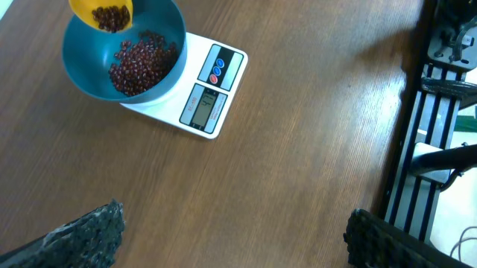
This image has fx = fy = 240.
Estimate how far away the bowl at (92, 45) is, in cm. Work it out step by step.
Real size ~ 16.6 cm
Opposite edges: (62, 51), (186, 51)
Apparent size = 186 - 62 = 124 px
Distance = focal length * real size / apparent size = 240 * 16.6 / 124 = 32.1 cm
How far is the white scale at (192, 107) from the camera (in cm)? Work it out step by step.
Real size ~ 15.1 cm
Opposite edges: (169, 122), (202, 37)
Apparent size = sqrt((202 - 169)**2 + (122 - 37)**2) = 91 px
Distance = focal length * real size / apparent size = 240 * 15.1 / 91 = 39.8 cm
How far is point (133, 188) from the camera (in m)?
0.374
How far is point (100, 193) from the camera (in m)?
0.376
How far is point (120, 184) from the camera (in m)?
0.377
